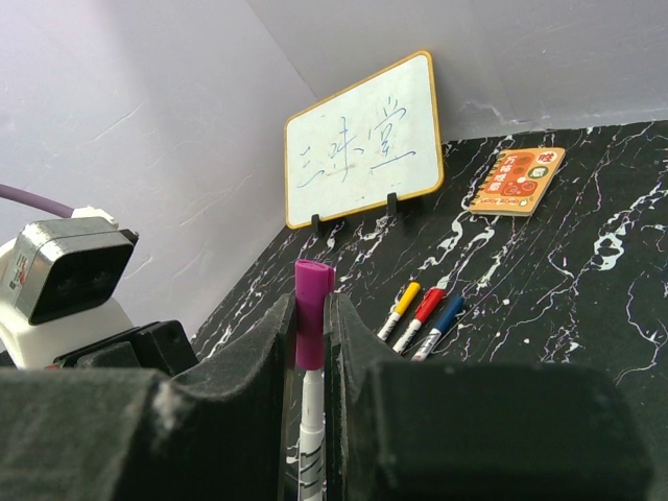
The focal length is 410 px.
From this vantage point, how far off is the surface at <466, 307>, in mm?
It's roughly 416 mm from the lens.
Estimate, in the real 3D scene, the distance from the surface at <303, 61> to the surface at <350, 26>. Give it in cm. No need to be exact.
Best guess: 16 cm.
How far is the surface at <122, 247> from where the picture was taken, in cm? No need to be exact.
The depth is 19 cm.
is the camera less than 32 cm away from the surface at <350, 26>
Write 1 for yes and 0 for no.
0
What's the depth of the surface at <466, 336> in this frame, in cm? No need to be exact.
Around 39 cm.
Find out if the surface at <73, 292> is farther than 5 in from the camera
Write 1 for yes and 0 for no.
1
